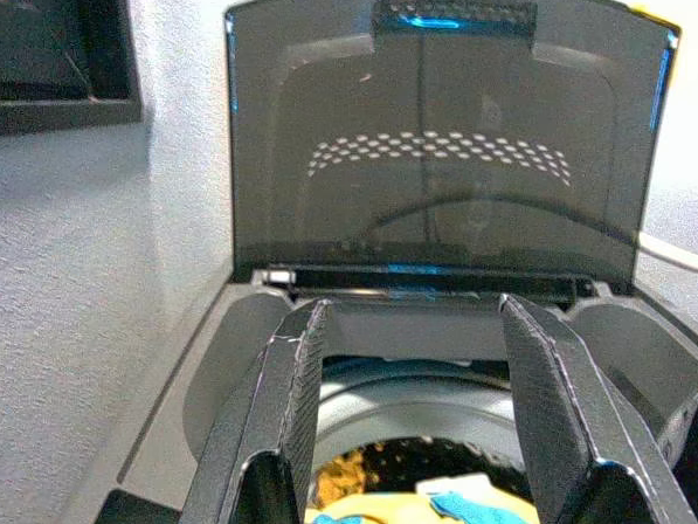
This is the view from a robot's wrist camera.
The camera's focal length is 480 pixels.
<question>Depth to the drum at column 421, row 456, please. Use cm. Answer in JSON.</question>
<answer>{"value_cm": 58.7}</answer>
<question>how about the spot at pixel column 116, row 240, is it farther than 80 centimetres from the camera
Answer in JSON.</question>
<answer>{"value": false}</answer>
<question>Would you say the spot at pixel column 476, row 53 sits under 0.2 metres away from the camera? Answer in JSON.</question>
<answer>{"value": false}</answer>
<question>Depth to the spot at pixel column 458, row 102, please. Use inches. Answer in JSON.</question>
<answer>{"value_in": 18.0}</answer>
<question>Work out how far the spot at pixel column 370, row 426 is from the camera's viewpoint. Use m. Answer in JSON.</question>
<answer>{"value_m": 0.590}</answer>
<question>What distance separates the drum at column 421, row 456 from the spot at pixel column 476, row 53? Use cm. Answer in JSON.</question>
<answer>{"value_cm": 46.4}</answer>
